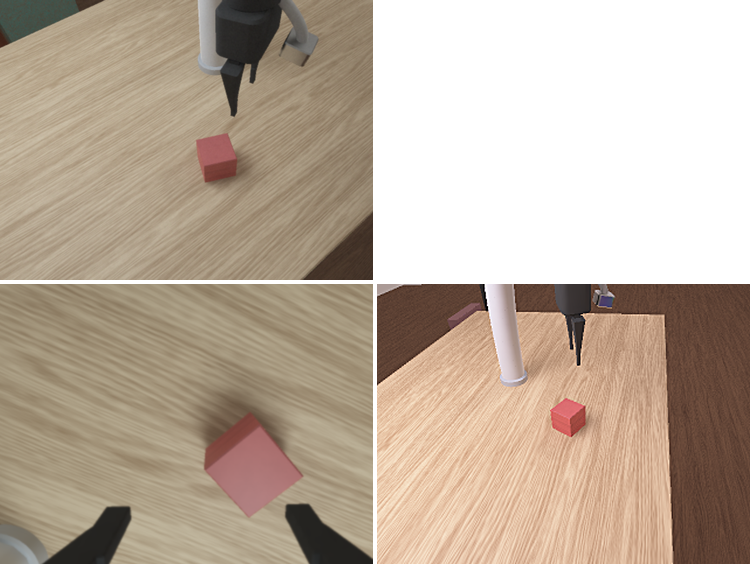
### how far apart the point at (233, 368) and the cube located at (249, 465)
Report lengths in mm.
102 mm.

### Which is further into the scene, the cube located at (249, 465) or the point at (233, 368)?
The point at (233, 368).

### Report the depth value at the point at (232, 403). Report lengths in mm.
283 mm.

### What's the camera depth reading for the point at (342, 403) (mm)?
272 mm.

### Give the depth of the point at (310, 493) relative to the camera. Report lengths in mm.
296 mm.

### What's the depth of the point at (184, 301) in this frame (mm)?
267 mm.

### So how far away from us is the point at (177, 477) in this picture (mm)?
306 mm.

### Tell me if the point at (308, 451) is beyond 150 mm from the camera. Answer yes or no.
Yes.

